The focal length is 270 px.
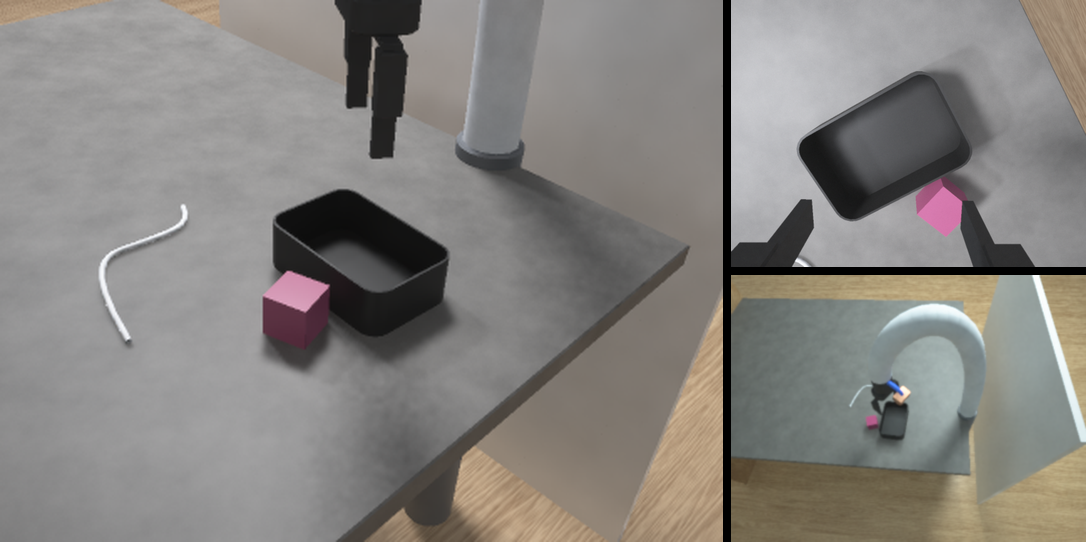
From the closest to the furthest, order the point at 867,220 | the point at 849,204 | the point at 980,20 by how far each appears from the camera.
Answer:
the point at 980,20, the point at 849,204, the point at 867,220

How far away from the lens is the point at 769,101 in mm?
326

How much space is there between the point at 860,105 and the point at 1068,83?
41.21 inches

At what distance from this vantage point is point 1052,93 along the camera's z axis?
32.7 centimetres

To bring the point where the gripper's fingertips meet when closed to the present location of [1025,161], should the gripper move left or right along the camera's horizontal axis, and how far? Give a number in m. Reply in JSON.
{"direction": "right", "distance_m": 0.160}

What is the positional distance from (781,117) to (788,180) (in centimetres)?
8.1

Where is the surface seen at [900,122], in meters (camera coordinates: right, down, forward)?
(-0.009, -0.014, 0.330)

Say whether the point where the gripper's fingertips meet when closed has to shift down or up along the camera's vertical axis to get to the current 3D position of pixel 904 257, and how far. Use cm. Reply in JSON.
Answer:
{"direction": "down", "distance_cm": 12.1}

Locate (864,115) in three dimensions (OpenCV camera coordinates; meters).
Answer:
(-0.052, -0.022, 0.328)

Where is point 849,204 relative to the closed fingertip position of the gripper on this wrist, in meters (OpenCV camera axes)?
(-0.059, 0.036, 0.164)

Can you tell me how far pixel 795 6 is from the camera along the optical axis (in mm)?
302

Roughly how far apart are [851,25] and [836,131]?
4.88 inches

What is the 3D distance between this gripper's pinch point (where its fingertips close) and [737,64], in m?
0.268

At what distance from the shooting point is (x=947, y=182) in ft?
1.105

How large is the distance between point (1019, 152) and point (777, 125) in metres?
0.302

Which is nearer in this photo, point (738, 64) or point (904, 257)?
point (738, 64)

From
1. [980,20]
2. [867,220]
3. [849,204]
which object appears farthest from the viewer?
[867,220]

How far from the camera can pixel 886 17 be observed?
1.002 feet

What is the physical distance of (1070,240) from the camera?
1.227 feet

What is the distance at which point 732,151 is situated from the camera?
340mm

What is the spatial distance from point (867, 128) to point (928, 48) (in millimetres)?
117

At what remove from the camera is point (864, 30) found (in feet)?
1.012

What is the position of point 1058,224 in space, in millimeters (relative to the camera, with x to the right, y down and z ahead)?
(201, 121, 368)

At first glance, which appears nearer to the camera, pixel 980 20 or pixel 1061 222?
pixel 980 20

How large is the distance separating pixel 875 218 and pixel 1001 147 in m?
0.187

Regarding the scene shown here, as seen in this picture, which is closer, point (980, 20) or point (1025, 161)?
point (980, 20)

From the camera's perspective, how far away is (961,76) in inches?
12.66
